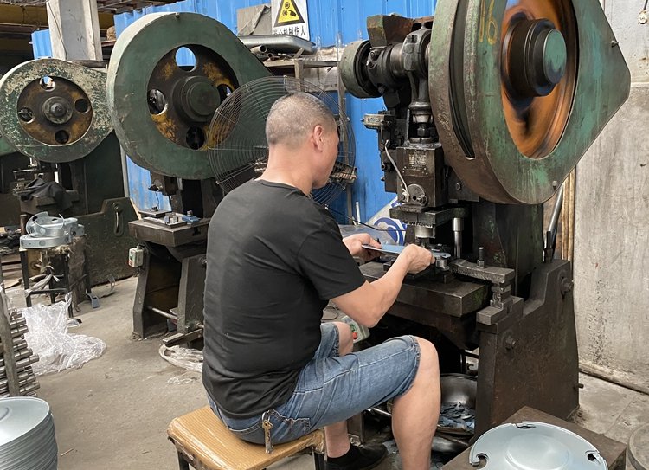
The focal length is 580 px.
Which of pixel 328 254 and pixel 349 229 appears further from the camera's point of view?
pixel 349 229

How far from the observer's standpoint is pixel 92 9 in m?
4.90

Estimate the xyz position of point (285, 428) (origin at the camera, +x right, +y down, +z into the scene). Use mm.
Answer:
(-97, 489, 1453)

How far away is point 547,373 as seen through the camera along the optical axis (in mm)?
1961

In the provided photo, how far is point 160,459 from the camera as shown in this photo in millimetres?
2174

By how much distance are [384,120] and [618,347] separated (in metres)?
1.51

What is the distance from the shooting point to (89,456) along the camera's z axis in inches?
88.3

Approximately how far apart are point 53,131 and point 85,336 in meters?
1.50

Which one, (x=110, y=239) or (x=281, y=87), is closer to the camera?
(x=281, y=87)

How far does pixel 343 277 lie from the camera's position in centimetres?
139

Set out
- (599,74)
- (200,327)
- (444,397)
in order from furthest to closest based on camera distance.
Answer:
(200,327)
(444,397)
(599,74)

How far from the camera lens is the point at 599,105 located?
174 cm

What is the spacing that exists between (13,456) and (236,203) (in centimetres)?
95

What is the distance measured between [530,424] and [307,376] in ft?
1.84

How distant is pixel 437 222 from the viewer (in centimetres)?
166

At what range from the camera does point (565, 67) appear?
5.29 ft

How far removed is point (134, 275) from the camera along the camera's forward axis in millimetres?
4438

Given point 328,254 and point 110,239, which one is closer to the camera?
point 328,254

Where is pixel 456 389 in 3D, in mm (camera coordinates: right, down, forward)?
(499, 585, 2176)

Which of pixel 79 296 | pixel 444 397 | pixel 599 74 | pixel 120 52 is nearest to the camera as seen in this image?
pixel 599 74

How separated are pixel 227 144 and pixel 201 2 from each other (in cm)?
232

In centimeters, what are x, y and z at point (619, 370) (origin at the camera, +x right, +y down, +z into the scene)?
(126, 58, 247)

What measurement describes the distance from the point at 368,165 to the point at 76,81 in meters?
2.06
